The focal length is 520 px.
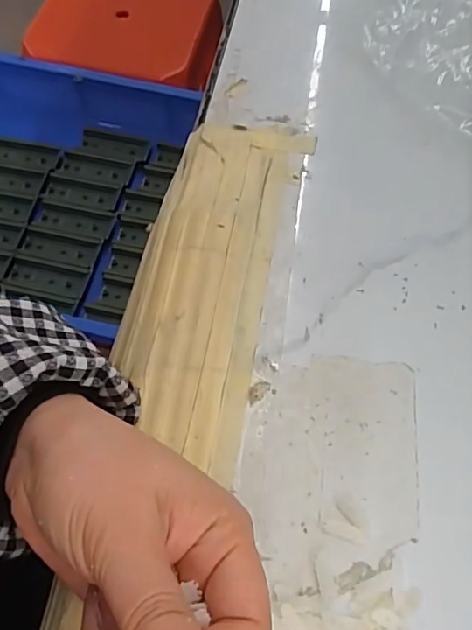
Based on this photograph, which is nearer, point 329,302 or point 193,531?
point 193,531

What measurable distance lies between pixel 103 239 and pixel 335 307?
0.437 m

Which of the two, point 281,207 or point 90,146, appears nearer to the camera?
point 281,207

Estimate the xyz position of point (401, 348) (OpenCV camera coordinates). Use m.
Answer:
(0.090, 0.019, 0.278)

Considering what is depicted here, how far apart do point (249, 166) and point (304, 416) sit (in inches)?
6.60

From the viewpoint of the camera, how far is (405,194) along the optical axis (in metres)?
0.341

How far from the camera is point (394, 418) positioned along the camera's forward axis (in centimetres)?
25.8

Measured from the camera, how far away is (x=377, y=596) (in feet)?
0.699

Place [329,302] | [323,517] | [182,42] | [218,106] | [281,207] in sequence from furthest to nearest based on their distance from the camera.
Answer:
[182,42] > [218,106] > [281,207] > [329,302] > [323,517]

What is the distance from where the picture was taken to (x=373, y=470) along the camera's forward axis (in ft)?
0.802

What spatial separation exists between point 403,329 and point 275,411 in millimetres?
86

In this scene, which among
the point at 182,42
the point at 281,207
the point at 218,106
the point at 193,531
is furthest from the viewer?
the point at 182,42

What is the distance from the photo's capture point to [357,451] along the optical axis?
25.0 centimetres

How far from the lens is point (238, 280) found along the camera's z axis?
0.963 ft

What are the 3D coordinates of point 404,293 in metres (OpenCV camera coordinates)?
(0.096, -0.011, 0.295)

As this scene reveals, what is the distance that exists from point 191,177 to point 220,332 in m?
0.117

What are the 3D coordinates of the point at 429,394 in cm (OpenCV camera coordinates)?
(10.1, 4.2, 26.6)

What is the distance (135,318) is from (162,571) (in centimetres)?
15.8

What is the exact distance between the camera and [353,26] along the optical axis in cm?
38.1

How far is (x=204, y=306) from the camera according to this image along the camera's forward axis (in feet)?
0.920

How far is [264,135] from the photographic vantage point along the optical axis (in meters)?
0.355

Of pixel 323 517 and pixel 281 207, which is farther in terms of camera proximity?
pixel 281 207

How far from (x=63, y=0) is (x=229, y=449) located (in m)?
0.926
